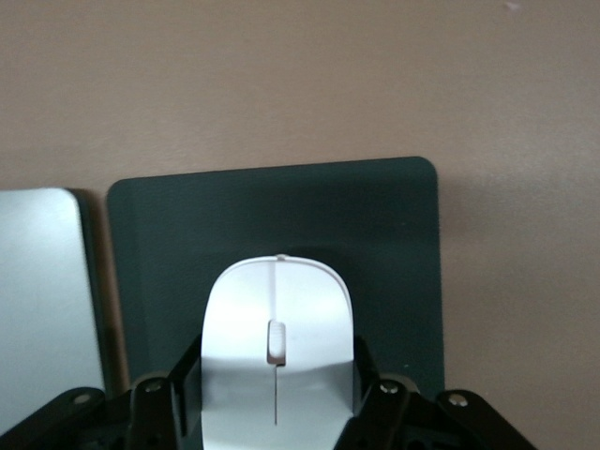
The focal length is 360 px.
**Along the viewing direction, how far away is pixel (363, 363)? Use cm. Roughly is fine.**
13 cm or so.

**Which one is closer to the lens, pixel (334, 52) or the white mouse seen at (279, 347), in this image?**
Should be the white mouse seen at (279, 347).

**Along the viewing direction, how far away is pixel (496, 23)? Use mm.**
Looks like 175 mm.

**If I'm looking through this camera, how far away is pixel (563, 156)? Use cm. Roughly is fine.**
Pixel (563, 156) sits about 18 cm away.

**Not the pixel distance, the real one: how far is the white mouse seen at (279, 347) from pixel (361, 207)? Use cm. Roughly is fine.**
That's roughly 8 cm.

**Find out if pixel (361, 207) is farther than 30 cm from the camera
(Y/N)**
N

